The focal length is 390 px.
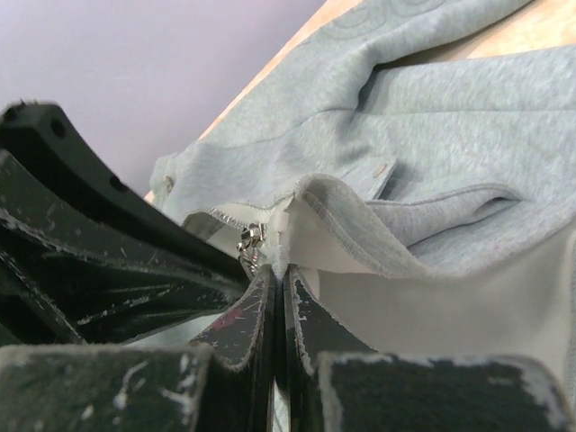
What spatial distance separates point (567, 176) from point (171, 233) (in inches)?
9.49

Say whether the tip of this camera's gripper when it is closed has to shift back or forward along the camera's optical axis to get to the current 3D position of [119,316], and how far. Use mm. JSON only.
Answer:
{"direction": "forward", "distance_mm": 29}

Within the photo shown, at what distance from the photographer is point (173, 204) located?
50.9 centimetres

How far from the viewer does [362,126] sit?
1.326 ft

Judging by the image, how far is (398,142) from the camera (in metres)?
0.367

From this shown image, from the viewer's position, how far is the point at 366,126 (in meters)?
0.398

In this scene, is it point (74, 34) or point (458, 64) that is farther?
point (74, 34)

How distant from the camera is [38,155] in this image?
150 mm

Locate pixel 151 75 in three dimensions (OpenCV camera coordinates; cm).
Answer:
(-22.5, -23.2, 64.3)

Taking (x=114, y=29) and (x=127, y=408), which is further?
(x=114, y=29)

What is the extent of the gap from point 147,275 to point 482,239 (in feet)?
0.669

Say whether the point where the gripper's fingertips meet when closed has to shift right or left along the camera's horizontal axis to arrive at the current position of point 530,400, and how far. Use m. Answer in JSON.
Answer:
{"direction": "right", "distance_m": 0.022}

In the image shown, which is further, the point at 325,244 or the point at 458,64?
the point at 458,64

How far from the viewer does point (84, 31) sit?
57.7 cm

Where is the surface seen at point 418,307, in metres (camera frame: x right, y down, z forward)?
(0.091, 0.064, 0.270)

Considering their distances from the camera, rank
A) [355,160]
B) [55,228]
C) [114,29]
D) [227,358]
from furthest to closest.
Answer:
[114,29], [355,160], [55,228], [227,358]

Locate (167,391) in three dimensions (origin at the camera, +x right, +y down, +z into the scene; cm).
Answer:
(-1.0, 1.4, 3.1)

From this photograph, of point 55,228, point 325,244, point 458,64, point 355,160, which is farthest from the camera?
point 355,160

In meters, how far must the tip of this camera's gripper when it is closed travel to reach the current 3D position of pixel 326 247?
0.024

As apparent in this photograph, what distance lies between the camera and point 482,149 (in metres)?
0.300

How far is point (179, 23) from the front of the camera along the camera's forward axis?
620 mm

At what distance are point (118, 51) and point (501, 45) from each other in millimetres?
535

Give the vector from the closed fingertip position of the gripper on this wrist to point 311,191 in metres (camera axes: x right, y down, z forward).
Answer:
(0.011, -0.031, 0.002)

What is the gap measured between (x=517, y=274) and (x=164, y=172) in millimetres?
485

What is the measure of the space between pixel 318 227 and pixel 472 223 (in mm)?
155

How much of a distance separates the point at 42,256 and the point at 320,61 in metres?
0.380

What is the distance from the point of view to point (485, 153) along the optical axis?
29.7 cm
